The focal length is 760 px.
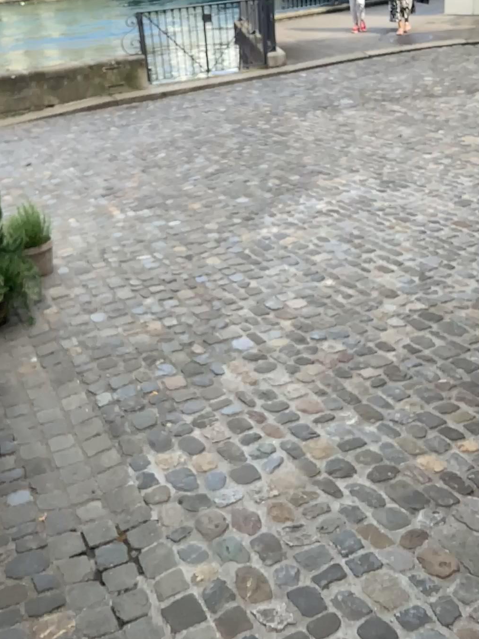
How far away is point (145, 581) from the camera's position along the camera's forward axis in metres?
2.12

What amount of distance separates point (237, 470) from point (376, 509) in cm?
47

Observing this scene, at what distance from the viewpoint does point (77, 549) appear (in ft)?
7.39

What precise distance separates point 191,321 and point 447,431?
4.62 feet

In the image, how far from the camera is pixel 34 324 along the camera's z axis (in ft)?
12.5

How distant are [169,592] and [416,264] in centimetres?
241

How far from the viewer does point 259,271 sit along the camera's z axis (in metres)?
4.09

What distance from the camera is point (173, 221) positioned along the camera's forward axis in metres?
4.92

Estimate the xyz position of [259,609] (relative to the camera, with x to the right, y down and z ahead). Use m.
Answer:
(0.05, 0.73, 1.98)

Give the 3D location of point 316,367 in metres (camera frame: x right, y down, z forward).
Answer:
(0.31, 0.19, 3.09)

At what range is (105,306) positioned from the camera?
386cm

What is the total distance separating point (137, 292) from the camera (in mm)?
3978

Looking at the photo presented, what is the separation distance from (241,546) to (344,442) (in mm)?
577

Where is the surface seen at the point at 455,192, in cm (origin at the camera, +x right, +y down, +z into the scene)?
(140, -83, 494)

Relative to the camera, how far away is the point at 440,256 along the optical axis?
4.01 metres

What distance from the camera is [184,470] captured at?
2532 mm

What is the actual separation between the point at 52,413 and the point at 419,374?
142 centimetres
